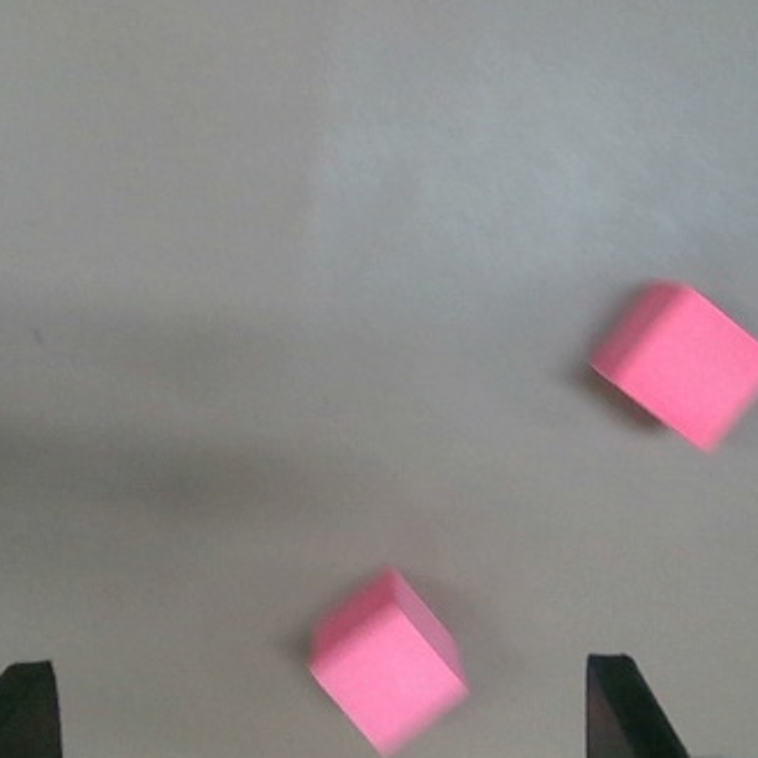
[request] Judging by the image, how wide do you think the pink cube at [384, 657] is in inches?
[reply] I'd say 2.8in.
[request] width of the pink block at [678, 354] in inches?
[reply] Somewhere near 3.1in.
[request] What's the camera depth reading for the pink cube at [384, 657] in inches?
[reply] Looks like 18.5in.
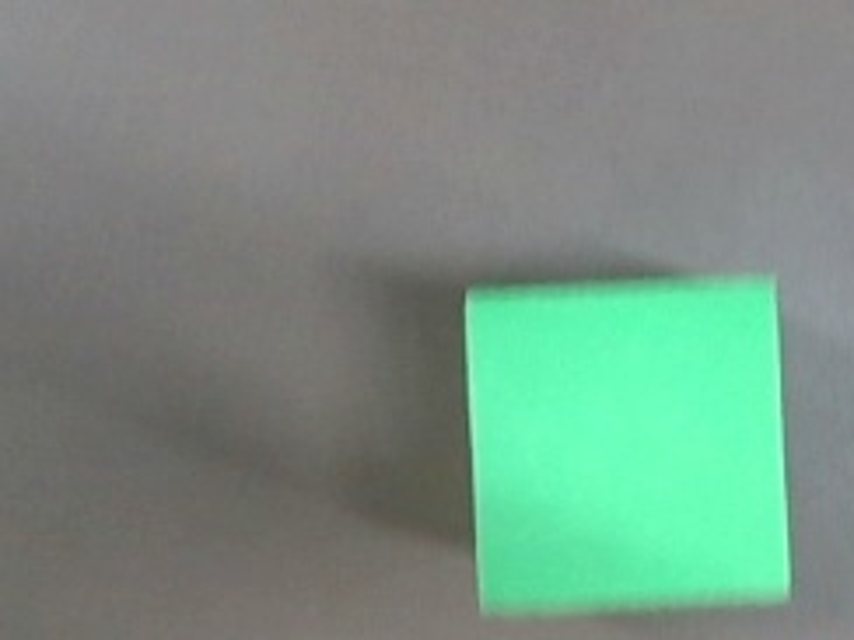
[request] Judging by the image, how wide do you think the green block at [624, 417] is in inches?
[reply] I'd say 2.3in.
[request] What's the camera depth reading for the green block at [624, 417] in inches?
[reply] Looks like 10.3in.
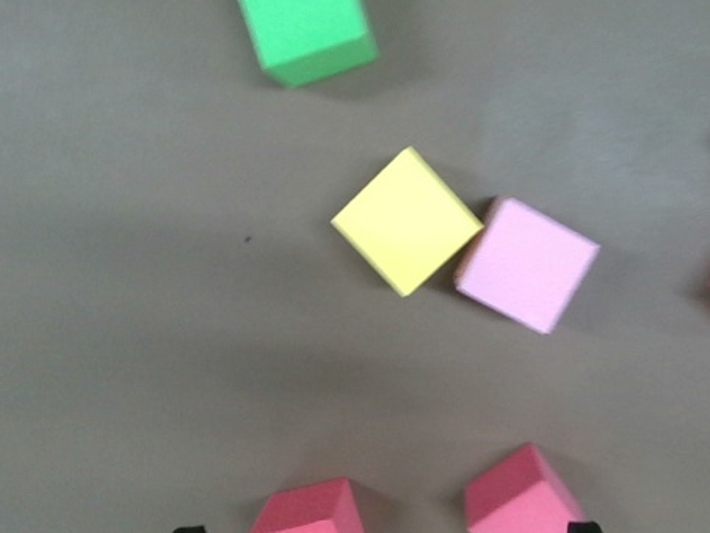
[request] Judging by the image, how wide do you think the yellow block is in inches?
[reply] I'd say 2.4in.
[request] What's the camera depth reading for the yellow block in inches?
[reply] Looks like 13.7in.
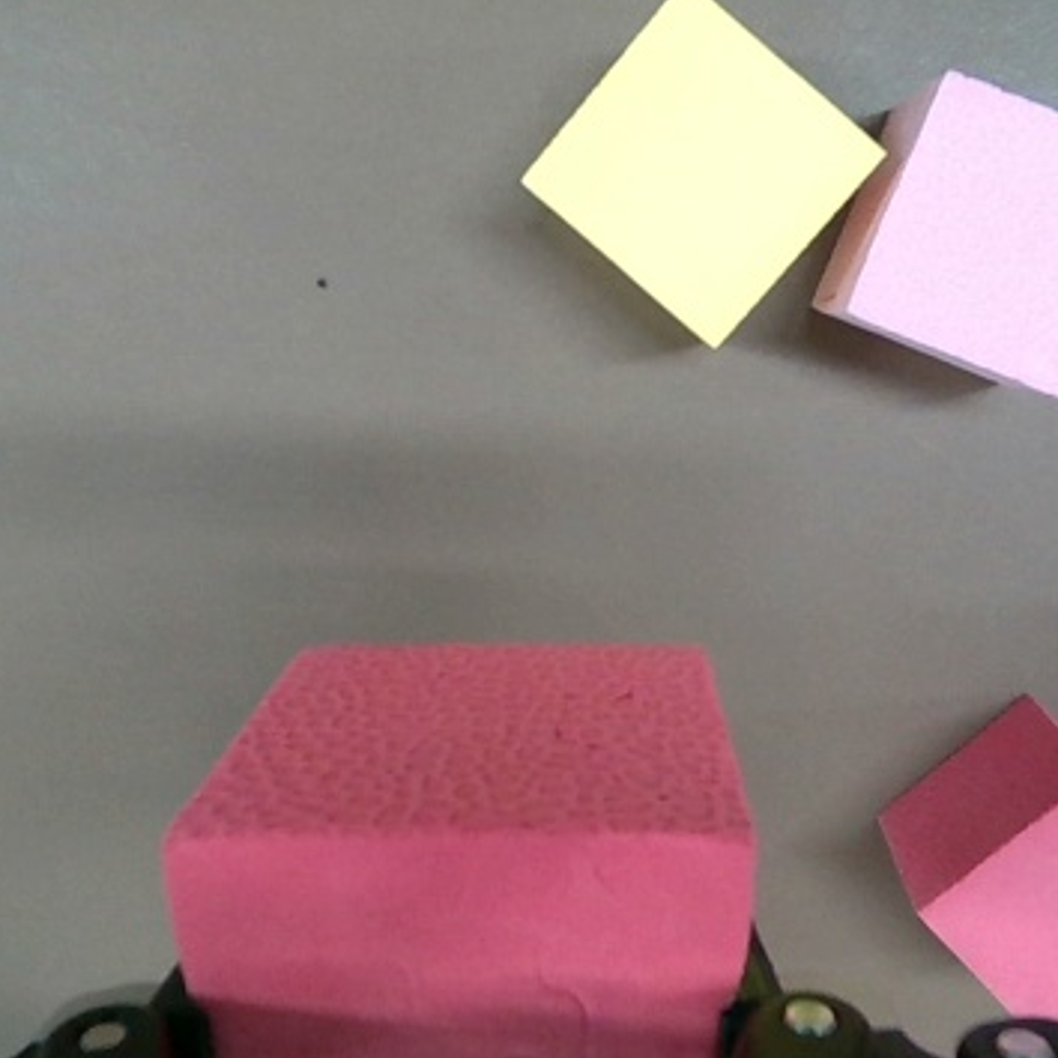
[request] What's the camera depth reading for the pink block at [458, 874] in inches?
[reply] Looks like 4.6in.
